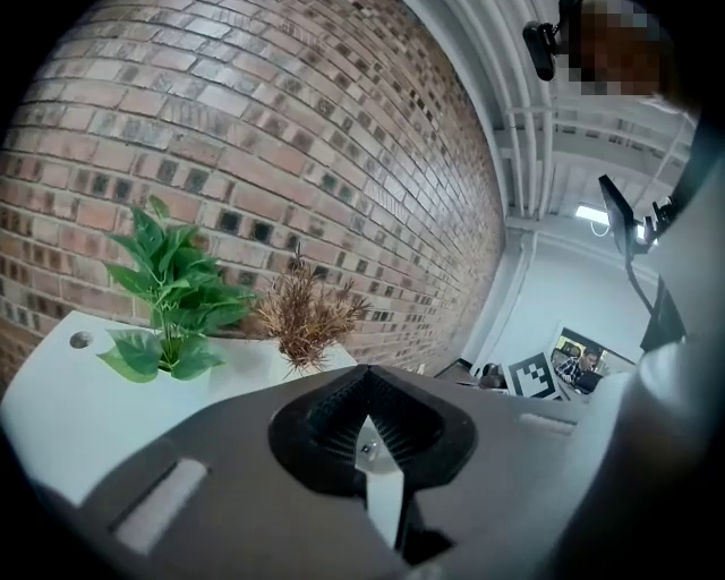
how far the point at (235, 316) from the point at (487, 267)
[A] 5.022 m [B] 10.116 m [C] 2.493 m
C
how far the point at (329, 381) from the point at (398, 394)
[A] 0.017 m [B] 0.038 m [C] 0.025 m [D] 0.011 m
B
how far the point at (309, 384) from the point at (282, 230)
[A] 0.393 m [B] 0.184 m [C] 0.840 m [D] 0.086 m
A
